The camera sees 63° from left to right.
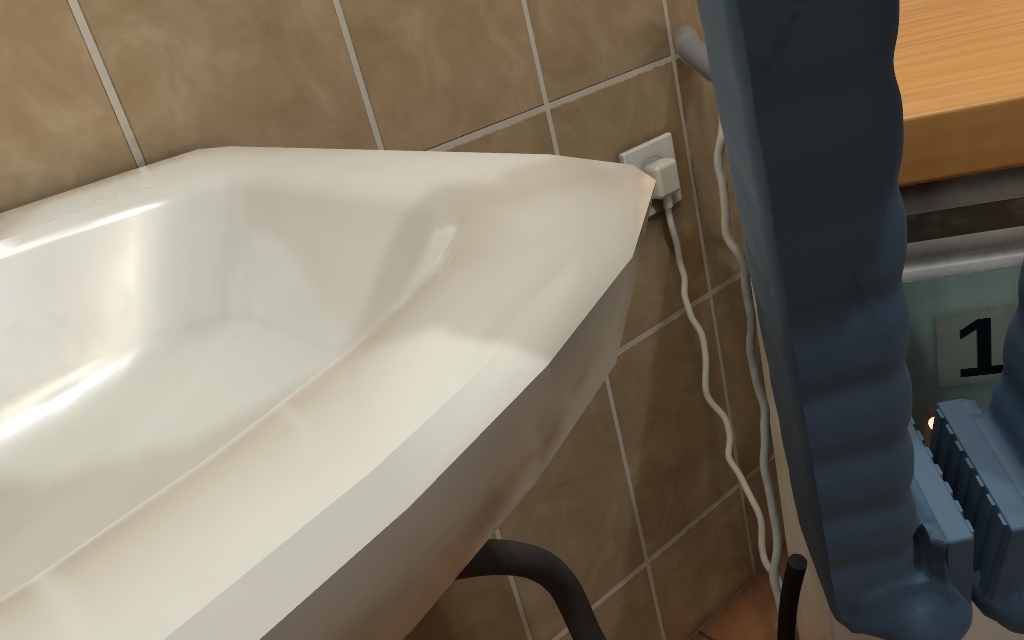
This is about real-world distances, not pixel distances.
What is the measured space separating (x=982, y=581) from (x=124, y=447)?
393 mm

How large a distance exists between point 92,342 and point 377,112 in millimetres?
353

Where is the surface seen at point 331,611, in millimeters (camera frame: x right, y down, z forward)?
(-29, 47, 135)

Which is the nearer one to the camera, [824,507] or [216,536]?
[216,536]

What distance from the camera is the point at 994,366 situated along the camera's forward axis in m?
0.229

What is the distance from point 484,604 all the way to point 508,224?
75.4 cm

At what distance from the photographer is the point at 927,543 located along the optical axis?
0.619 feet

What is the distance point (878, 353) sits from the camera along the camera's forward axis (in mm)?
143

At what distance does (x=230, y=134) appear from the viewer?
2.188ft

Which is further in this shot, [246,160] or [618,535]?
[618,535]

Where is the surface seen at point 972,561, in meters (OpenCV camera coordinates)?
(0.102, 0.054, 0.185)

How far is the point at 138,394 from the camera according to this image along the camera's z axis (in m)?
0.459

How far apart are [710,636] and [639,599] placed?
0.538 feet

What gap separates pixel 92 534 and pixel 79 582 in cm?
27.2

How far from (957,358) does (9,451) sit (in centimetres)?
44.1

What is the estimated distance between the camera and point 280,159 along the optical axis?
0.493 m

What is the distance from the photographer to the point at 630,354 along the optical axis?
1.004 metres

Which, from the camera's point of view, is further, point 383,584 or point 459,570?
point 459,570

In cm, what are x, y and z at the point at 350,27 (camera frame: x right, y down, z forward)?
(-13.9, -25.1, 71.4)

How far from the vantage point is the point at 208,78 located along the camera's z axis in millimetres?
649

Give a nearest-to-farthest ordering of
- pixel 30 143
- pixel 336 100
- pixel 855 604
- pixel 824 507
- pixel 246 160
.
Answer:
pixel 824 507 < pixel 855 604 < pixel 246 160 < pixel 30 143 < pixel 336 100

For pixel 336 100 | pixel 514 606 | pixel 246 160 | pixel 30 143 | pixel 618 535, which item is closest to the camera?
pixel 246 160

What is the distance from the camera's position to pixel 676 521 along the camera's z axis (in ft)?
3.664
